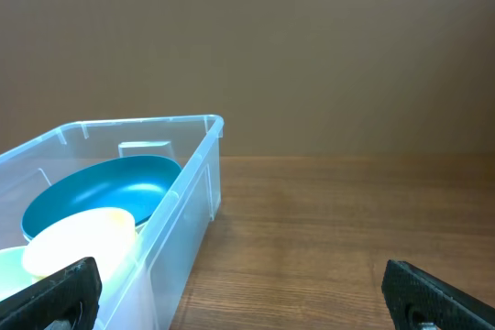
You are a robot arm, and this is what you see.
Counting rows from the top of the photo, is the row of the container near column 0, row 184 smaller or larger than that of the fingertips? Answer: smaller
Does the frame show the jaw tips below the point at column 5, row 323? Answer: no
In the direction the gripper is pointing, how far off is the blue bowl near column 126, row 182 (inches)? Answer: 13.5 inches
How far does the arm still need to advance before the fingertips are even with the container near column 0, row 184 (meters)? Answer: 0.239 meters
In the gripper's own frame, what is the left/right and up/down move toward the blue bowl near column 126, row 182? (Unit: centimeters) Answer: 19.6 centimeters left, 15.1 centimeters down
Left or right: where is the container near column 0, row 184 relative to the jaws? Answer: left
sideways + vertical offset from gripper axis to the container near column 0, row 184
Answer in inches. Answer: 11.9 inches left, 3.9 inches down
